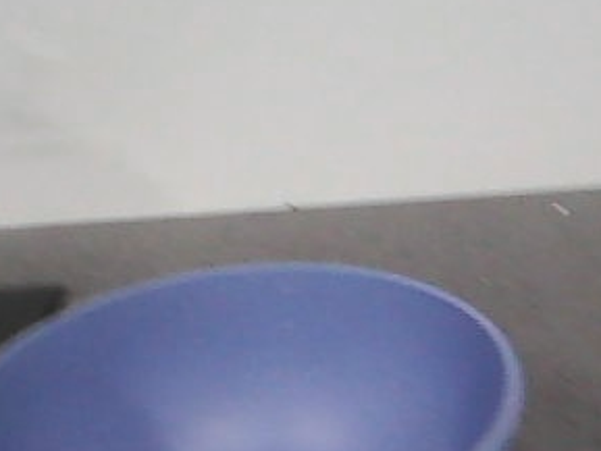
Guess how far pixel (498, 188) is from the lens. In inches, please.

The depth is 23.7 inches.

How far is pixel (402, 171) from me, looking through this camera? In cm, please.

I'd say 59.7 centimetres.

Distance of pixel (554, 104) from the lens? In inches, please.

About 22.9 inches from the camera.

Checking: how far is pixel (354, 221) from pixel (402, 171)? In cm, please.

Just about 5.6 centimetres.

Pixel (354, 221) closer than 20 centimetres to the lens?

no

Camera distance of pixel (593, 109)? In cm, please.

Close to 58.1 centimetres.

